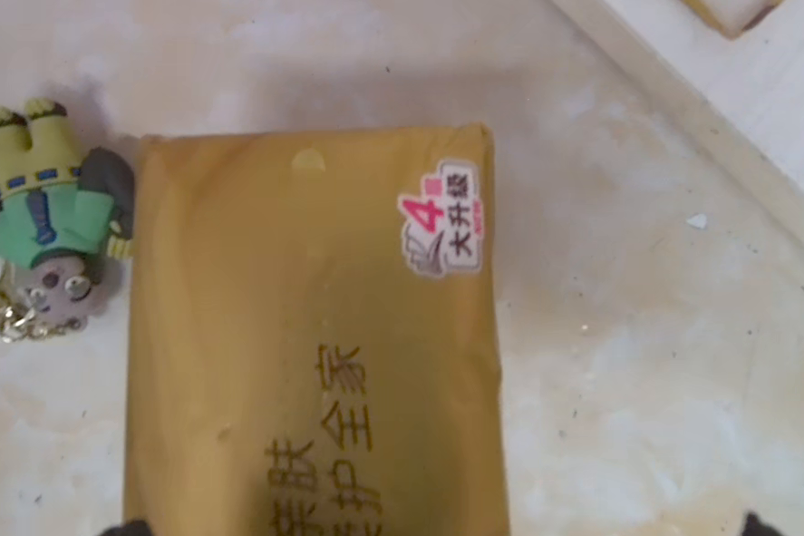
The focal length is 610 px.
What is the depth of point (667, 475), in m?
0.197
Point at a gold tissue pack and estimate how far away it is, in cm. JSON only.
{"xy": [317, 489], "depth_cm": 12.0}
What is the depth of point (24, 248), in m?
0.185
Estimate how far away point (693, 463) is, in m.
0.198
